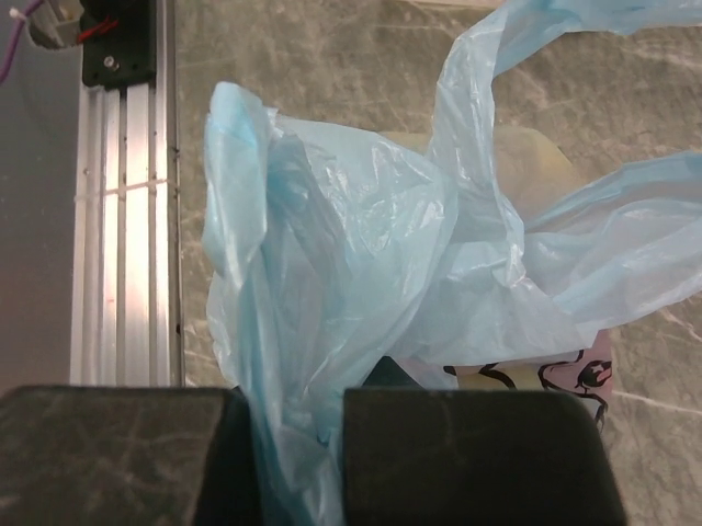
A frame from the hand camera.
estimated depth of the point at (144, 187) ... 0.376 m
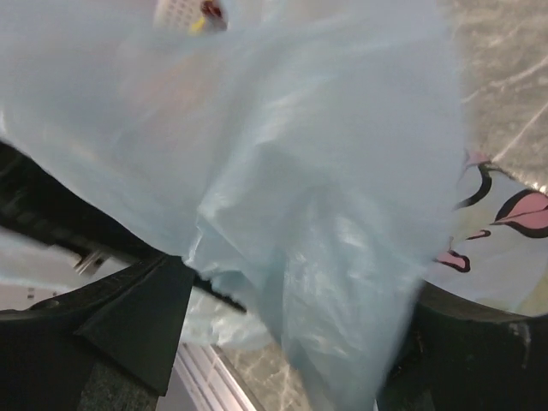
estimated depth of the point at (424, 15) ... 0.294 m
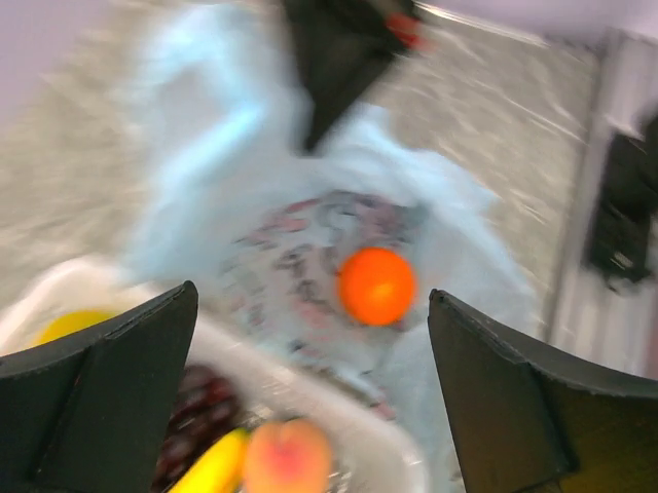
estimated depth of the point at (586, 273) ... 0.444 m
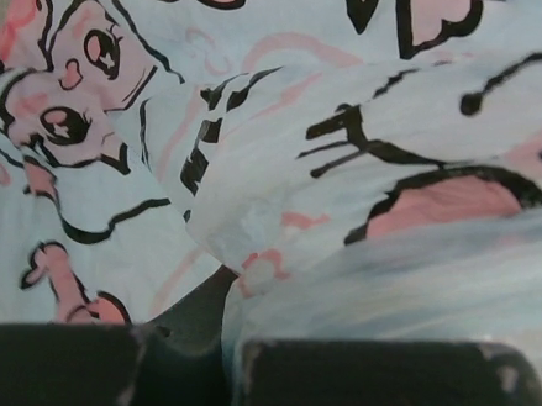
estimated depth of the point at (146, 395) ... 0.038 m
